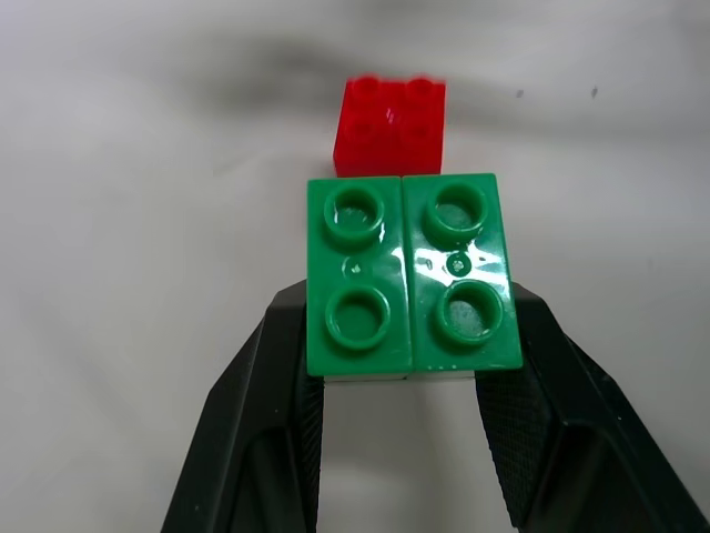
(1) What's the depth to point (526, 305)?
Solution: 8 cm
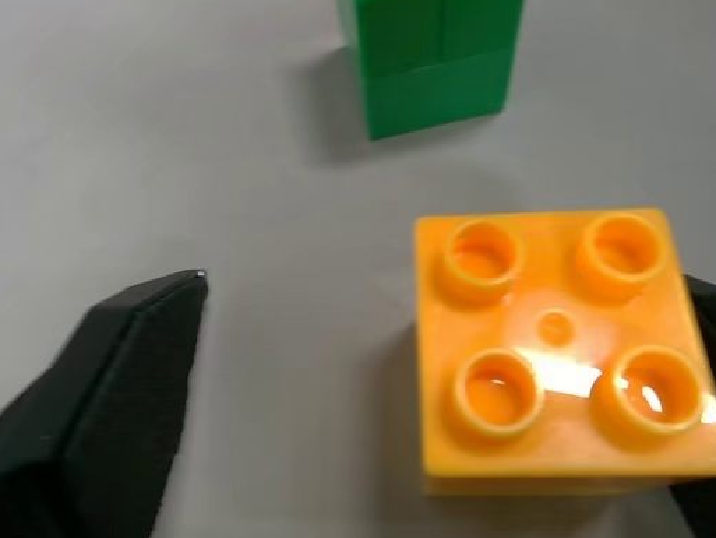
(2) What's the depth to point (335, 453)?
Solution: 9 cm
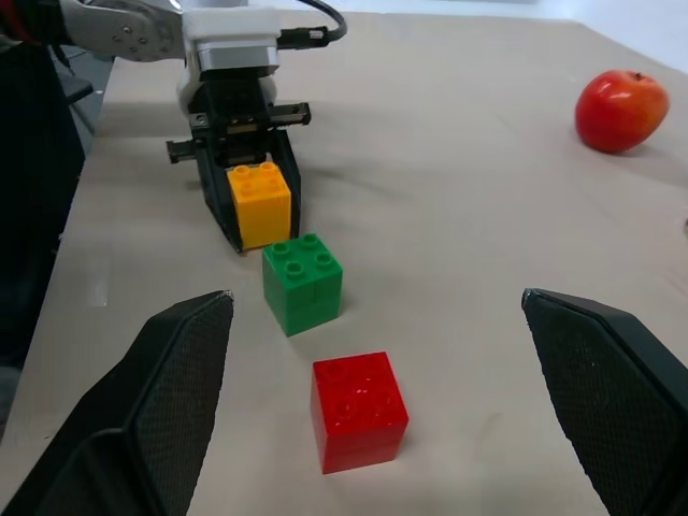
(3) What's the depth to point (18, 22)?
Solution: 28 cm
